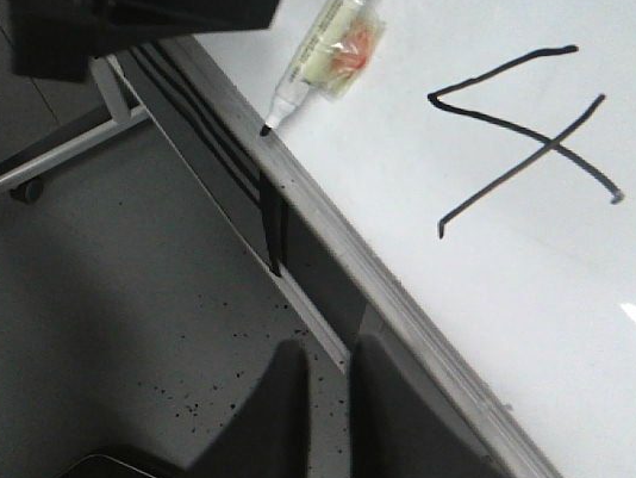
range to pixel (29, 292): 1.23 m.
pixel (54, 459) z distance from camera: 1.09 m.
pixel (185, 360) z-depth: 1.18 m.
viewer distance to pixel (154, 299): 1.23 m.
